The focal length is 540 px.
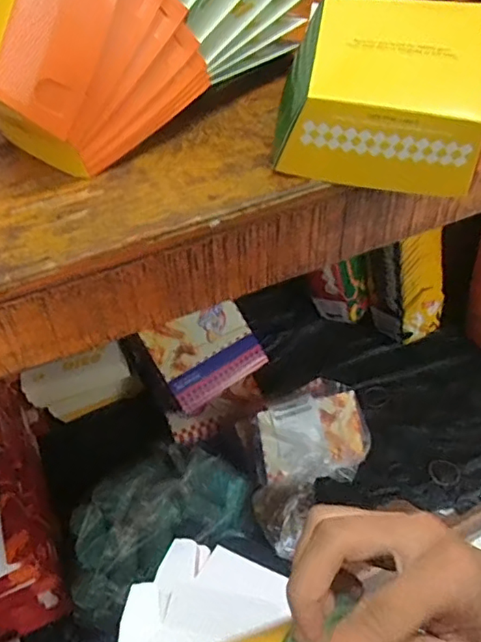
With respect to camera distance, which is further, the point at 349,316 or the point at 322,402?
the point at 349,316

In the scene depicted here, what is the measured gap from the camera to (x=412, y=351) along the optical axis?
1.133m

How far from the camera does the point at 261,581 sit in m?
0.496

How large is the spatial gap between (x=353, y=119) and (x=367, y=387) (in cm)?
84.8

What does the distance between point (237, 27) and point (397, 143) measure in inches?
6.52

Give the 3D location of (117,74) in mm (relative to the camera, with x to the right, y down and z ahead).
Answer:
(-70, -139, 294)

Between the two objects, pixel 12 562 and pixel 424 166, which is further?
pixel 12 562

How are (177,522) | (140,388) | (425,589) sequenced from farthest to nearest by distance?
(140,388) → (177,522) → (425,589)

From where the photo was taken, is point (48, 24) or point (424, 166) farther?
point (424, 166)

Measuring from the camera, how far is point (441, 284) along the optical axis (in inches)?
41.13

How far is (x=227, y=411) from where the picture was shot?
3.167 feet

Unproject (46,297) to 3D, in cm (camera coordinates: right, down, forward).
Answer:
(-10.0, -1.3, 27.2)

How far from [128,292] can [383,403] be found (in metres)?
0.846

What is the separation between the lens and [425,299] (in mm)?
1064

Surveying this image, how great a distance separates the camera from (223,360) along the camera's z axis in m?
0.946

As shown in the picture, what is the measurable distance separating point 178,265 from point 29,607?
70.1cm

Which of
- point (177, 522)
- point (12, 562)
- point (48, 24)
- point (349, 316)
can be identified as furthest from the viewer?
point (349, 316)

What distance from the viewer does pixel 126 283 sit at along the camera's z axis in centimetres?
28.9

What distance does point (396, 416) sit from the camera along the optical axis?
1.043m

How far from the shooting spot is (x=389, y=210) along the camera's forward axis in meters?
0.341

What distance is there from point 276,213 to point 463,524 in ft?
2.594

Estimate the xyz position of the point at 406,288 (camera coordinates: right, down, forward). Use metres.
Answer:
(0.313, -0.064, 1.060)

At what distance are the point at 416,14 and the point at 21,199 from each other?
9.88 inches
